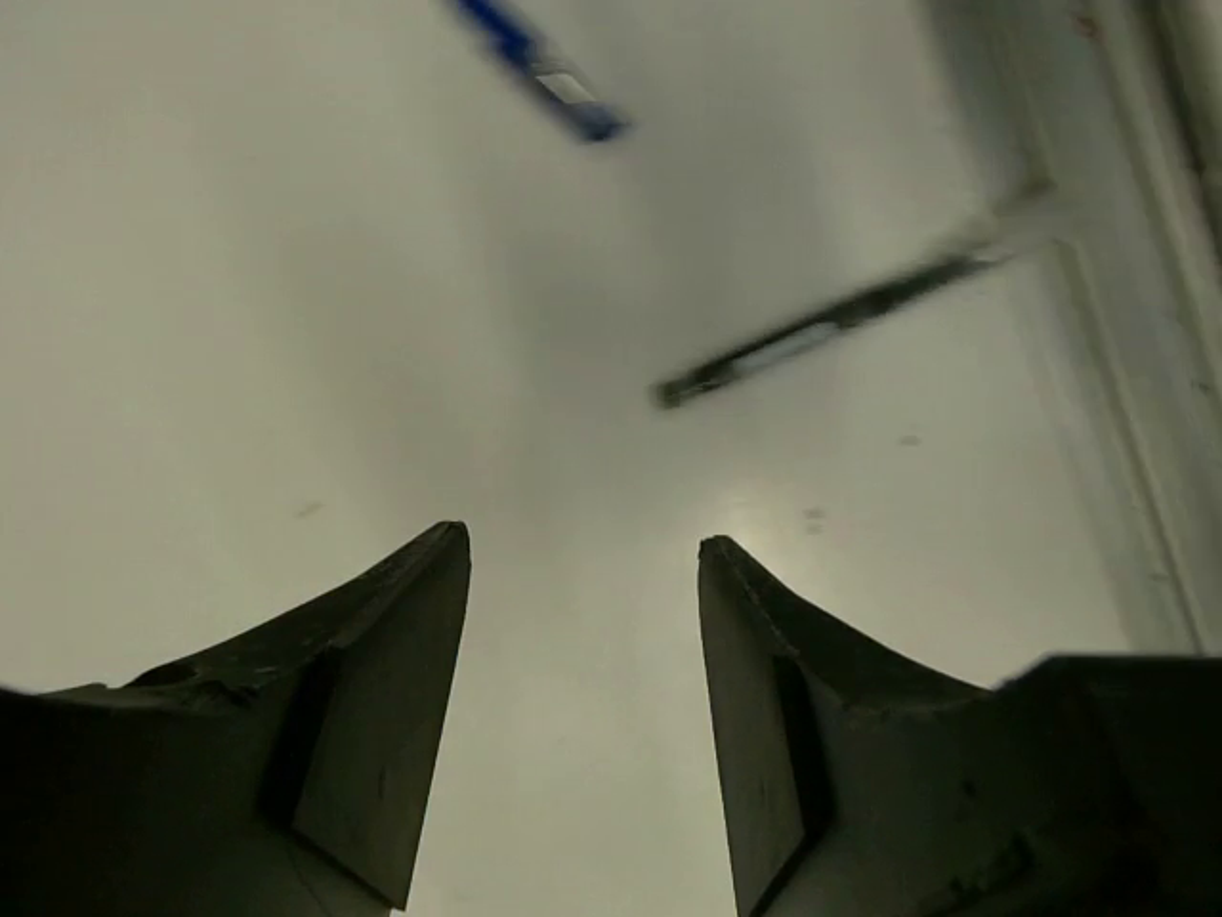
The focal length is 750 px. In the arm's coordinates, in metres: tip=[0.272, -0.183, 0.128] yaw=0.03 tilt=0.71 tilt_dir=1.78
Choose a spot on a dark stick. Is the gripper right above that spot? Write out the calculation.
Dark stick: at (884, 297)
Going straight down, the gripper lands at: (645, 452)
Gap right in the picture ≈ 0.077 m
Gap up in the picture ≈ 0.053 m
Picture right, in the arm's axes = (cos(yaw), sin(yaw)) = (cos(0.03), sin(0.03)) = (1.000, 0.030)
Picture up, in the arm's axes = (-sin(yaw), cos(yaw)) = (-0.030, 1.000)
Move = gap right × picture right + gap up × picture up = 0.077 × (1.000, 0.030) + 0.053 × (-0.030, 1.000) = (0.075, 0.055) m
Target = tip + move = (0.272, -0.183) + (0.075, 0.055) = (0.347, -0.128) m
Length of the move = √(0.075² + 0.055²) = 0.093 m
Lined up (within 0.02 m)? 0.093 ≥ 0.02, so no
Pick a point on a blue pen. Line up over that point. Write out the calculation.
Blue pen: at (520, 46)
Going straight down, the gripper lands at: (645, 452)
Gap right in the picture ≈ -0.040 m
Gap up in the picture ≈ 0.129 m
Picture right, in the arm's axes = (cos(yaw), sin(yaw)) = (cos(0.03), sin(0.03)) = (1.000, 0.030)
Picture up, in the arm's axes = (-sin(yaw), cos(yaw)) = (-0.030, 1.000)
Move = gap right × picture right + gap up × picture up = -0.040 × (1.000, 0.030) + 0.129 × (-0.030, 1.000) = (-0.044, 0.128) m
Target = tip + move = (0.272, -0.183) + (-0.044, 0.128) = (0.228, -0.055) m
Length of the move = √((-0.044)² + 0.128²) = 0.135 m
Lined up to begin with (within 0.02 m)? 0.135 ≥ 0.02, so no
